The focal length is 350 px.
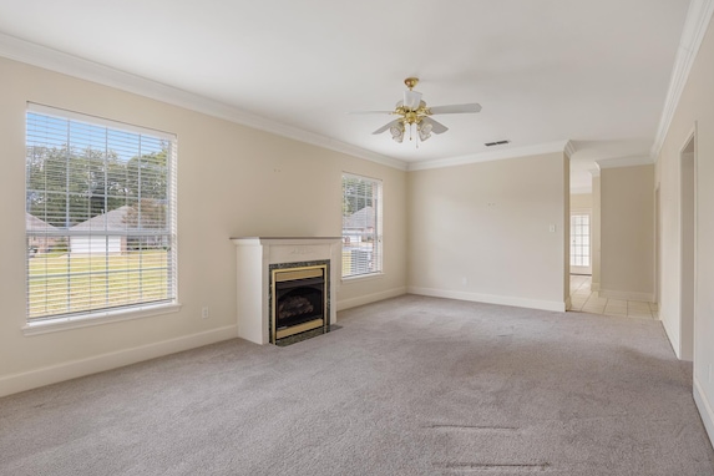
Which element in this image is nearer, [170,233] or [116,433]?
[116,433]

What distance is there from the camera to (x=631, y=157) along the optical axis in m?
6.71

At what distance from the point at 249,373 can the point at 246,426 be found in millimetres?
905

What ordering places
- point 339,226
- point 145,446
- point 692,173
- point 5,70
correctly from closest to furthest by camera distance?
1. point 145,446
2. point 5,70
3. point 692,173
4. point 339,226

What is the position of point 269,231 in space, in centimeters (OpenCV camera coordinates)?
(-116, -9, 463)

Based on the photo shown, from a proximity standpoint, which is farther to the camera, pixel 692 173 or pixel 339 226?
pixel 339 226

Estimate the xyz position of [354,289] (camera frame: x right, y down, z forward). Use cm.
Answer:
(-5, 88, 602)

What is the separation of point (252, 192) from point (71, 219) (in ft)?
6.21

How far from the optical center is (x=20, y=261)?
268 centimetres

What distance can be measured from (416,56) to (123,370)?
3.73m

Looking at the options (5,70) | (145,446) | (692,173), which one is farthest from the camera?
(692,173)

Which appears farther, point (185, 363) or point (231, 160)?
point (231, 160)

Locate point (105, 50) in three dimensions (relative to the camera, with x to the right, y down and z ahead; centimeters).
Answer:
(-204, -152, 279)

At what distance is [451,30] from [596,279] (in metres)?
7.49

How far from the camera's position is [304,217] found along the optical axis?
5.15 meters

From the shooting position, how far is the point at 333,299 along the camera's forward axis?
487 cm

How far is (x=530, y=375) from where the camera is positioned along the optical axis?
124 inches

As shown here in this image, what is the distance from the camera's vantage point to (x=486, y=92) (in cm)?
369

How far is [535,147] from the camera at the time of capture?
5.89 meters

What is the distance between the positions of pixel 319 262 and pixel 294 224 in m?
0.72

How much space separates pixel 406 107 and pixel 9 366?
3.89m

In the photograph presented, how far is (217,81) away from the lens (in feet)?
11.2

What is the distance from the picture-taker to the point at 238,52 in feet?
9.44
